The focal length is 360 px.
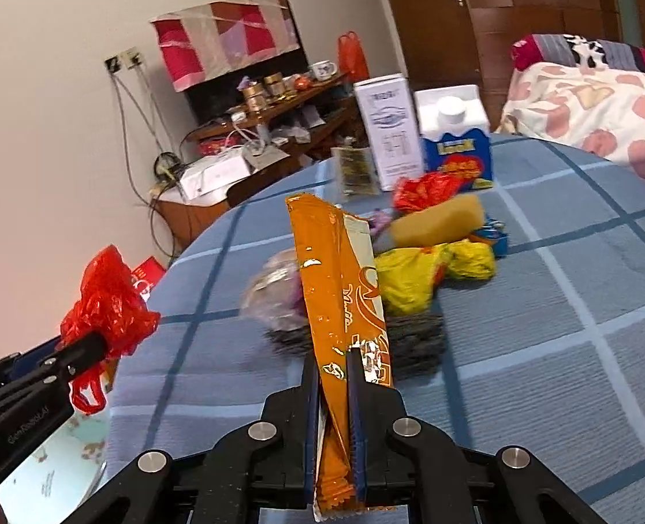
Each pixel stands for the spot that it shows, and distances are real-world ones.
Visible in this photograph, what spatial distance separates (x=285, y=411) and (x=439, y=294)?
0.20m

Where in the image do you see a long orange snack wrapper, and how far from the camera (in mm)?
(331,274), 139 mm

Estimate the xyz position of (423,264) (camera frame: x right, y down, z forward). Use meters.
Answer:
(0.072, 0.002, 0.248)

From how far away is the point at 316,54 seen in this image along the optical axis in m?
2.33

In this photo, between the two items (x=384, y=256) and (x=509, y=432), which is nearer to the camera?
(x=509, y=432)

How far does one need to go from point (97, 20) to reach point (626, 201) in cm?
176.9

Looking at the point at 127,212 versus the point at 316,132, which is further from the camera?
the point at 316,132

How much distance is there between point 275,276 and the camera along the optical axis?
0.757 ft

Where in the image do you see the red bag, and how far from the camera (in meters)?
[109,298], 0.183 meters

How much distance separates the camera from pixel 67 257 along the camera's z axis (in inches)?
44.59

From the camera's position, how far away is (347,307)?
0.439 feet

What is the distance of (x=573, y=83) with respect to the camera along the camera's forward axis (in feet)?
2.70

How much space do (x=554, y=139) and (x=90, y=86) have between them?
1572mm

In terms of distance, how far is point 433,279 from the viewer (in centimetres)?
24.2

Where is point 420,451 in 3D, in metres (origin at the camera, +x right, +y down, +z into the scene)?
(0.021, 0.040, 0.066)

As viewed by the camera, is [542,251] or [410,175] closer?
[542,251]

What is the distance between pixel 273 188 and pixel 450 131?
0.26m

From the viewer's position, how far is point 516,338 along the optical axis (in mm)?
207

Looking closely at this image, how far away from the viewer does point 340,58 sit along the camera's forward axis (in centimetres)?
187.2
